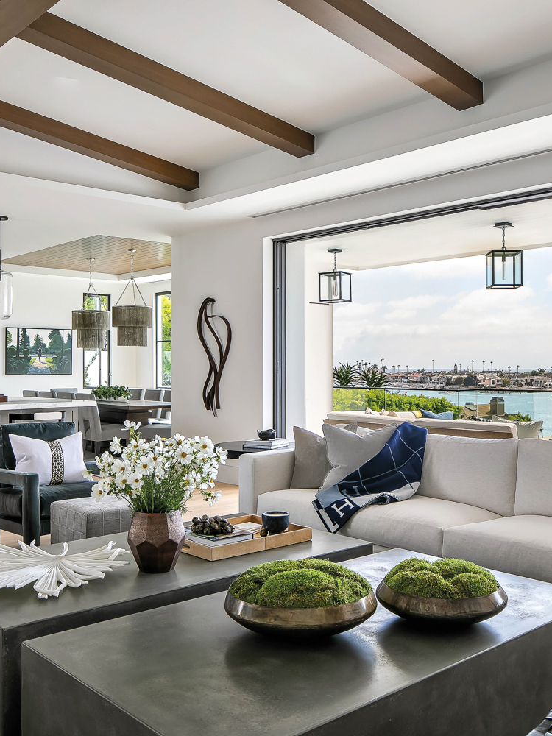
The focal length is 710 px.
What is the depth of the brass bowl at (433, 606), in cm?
187.7
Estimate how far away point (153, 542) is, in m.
2.47
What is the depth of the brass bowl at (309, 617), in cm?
177.1
